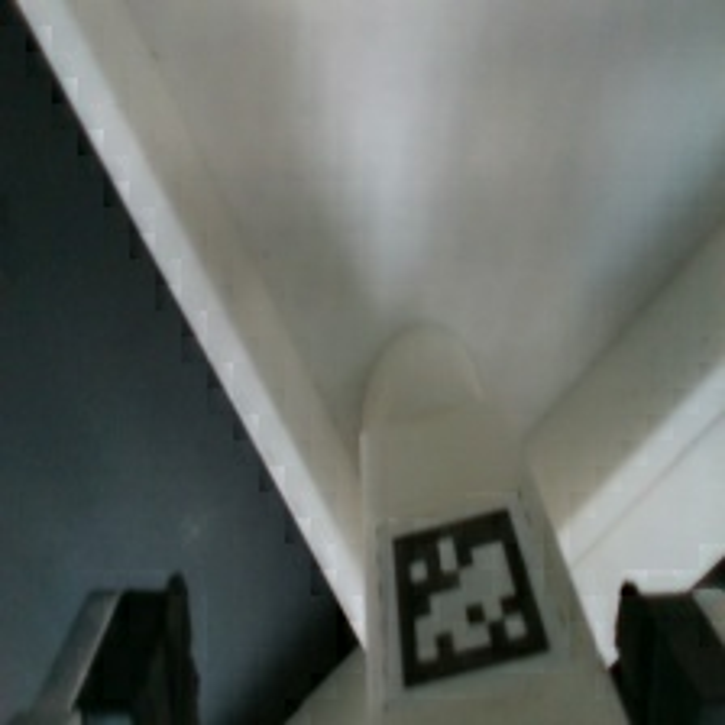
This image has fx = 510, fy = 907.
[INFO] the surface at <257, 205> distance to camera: 123 millimeters
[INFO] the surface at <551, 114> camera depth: 121 millimeters
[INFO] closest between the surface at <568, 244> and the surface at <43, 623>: the surface at <568, 244>
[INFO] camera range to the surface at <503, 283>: 130 millimeters
